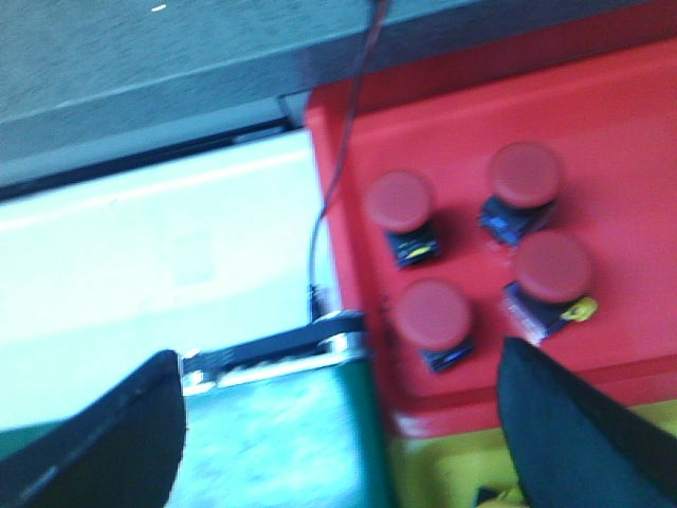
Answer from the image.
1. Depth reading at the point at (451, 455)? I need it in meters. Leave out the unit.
0.300
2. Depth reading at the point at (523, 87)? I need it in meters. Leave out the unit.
0.377
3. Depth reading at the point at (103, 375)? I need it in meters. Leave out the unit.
0.365
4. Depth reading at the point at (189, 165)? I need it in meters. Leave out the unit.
0.416
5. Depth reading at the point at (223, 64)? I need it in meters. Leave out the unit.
0.321
